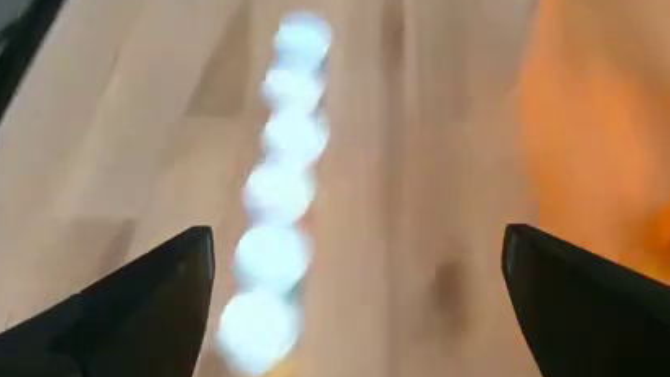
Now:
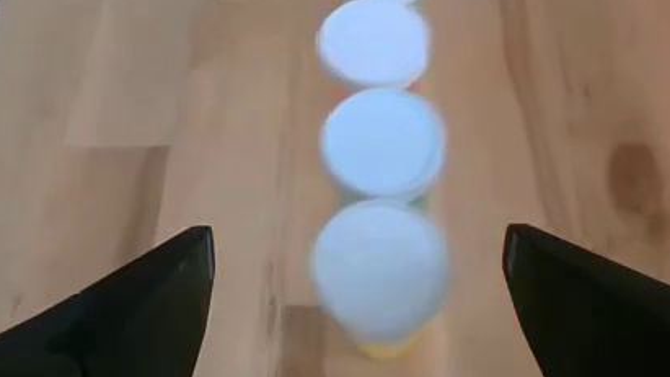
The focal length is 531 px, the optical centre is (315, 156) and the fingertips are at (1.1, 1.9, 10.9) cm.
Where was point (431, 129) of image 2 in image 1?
[305, 251]
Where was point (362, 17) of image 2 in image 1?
[276, 168]
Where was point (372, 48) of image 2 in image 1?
[279, 187]
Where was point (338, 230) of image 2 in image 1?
[239, 306]
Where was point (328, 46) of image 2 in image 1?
[252, 184]
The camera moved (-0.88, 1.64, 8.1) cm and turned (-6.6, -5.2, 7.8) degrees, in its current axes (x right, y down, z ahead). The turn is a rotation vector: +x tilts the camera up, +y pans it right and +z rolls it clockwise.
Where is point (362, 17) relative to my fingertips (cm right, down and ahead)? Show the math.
Same point in image 1: (276, 168)
Lens distortion: small
With the camera's turn undone = (276, 168) rotated by (6.6, 5.2, -7.8) degrees = (322, 109)
Disparity in y = 109 - 17 = 92 px
Pixels from centre = 109 - 156 = -47 px
Depth = (focal length * move down - pixels from centre * move ahead) / disparity = (531 * 1.64 - (-47) * 8.1) / 92 = (870.84 - (-380.7)) / 92 = 1251.54 / 92 = 13.6 cm
Right of the camera = (x - centre x) * depth / focal length = (362 - 315) * 13.6 / 531 = 1.2 cm
Down from the camera = (y - centre y) * depth / focal length = (17 - 156) * 13.6 / 531 = -3.6 cm
From the fingertips = (right, down, depth) - fingertips = (1.2, -3.6, 13.6) - (1.1, 1.9, 10.9) = (0.1, -5.5, 2.7) cm
Between the fingers? no
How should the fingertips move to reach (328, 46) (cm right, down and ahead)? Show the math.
Same point in image 1: (252, 184)
Lens distortion: small
With the camera's turn undone = (252, 184) rotated by (6.6, 5.2, -7.8) degrees = (301, 128)
Disparity in y = 128 - 46 = 82 px
Pixels from centre = 128 - 156 = -28 px
Depth = (focal length * move down - pixels from centre * move ahead) / disparity = (531 * 1.64 - (-28) * 8.1) / 82 = (870.84 - (-226.8)) / 82 = 1097.64 / 82 = 13.4 cm
Right of the camera = (x - centre x) * depth / focal length = (328 - 315) * 13.4 / 531 = 0.3 cm
Down from the camera = (y - centre y) * depth / focal length = (46 - 156) * 13.4 / 531 = -2.8 cm
From the fingertips = (right, down, depth) - fingertips = (0.3, -2.8, 13.4) - (1.1, 1.9, 10.9) = (-0.8, -4.7, 2.5) cm
Between the fingers? no
